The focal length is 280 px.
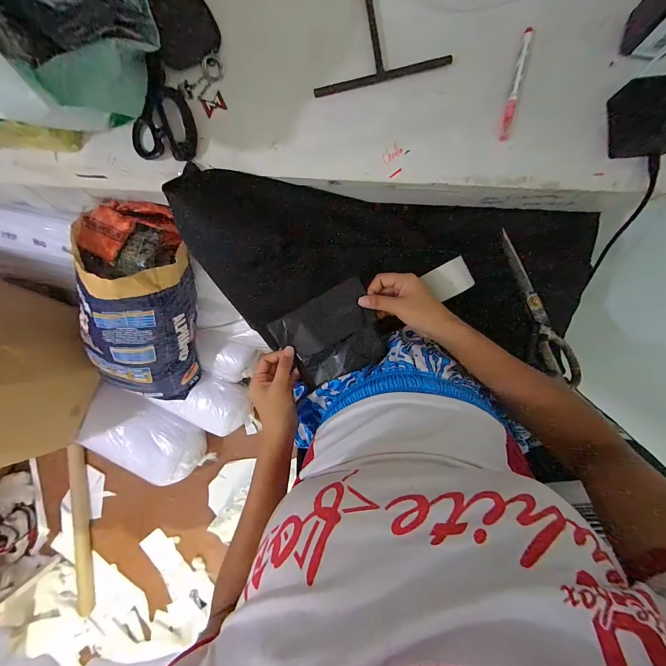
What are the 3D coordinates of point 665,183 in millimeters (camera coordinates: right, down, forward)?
(428, -192, 362)

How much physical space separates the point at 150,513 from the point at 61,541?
0.460 m

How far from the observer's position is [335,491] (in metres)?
0.205

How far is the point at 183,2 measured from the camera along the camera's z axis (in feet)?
1.260

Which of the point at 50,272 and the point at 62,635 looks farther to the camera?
the point at 62,635

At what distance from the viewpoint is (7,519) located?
1.296m

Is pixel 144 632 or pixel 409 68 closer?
pixel 409 68

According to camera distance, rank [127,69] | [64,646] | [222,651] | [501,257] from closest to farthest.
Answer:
[222,651] → [127,69] → [501,257] → [64,646]

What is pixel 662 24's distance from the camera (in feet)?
1.066

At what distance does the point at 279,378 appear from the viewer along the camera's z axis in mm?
370

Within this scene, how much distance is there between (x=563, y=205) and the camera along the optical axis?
1.359ft

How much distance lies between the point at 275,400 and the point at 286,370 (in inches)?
1.63

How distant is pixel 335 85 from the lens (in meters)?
0.379

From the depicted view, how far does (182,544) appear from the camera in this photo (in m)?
1.340

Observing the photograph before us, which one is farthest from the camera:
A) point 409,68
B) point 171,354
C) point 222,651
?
point 171,354

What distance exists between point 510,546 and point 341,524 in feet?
0.331

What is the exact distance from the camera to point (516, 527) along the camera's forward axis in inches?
6.83

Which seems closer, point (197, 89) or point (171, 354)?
point (197, 89)

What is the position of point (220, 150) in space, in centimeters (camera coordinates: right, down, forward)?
(-15.9, -25.8, 39.8)

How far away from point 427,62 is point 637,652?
0.545 meters

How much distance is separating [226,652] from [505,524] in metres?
0.179

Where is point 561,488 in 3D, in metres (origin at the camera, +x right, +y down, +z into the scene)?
(0.248, 0.169, 0.305)

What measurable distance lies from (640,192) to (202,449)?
58.95 inches
